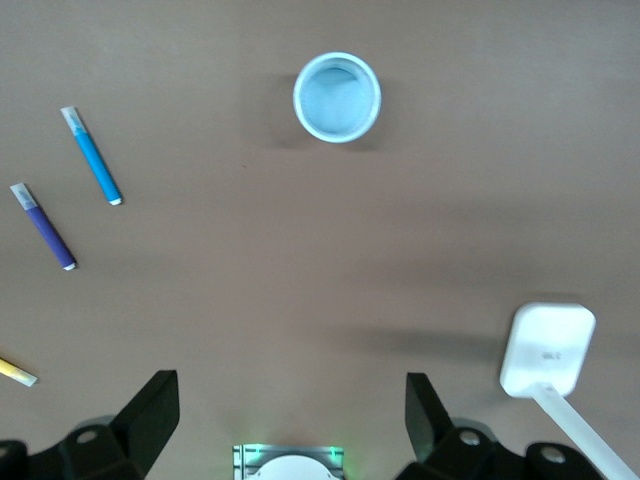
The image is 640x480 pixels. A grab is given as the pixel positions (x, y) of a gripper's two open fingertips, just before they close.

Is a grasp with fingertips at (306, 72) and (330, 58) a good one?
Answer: No

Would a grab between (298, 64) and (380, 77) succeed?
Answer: Yes

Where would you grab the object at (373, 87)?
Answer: [[311, 52], [324, 77]]

